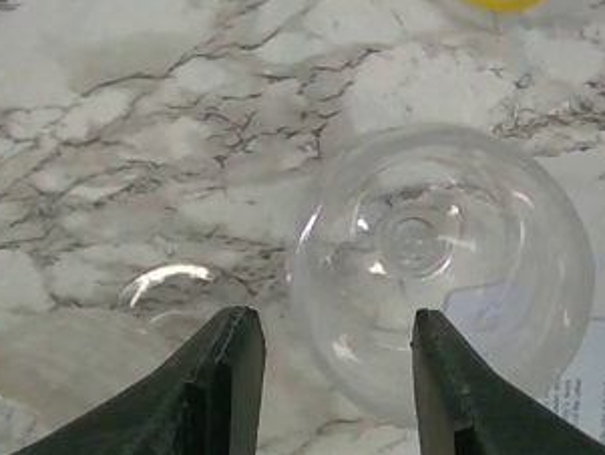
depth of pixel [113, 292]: 0.34 meters.
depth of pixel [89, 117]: 0.34 meters.
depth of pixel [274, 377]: 0.34 meters.
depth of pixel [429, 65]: 0.32 meters.
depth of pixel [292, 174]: 0.33 meters.
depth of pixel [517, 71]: 0.32 meters.
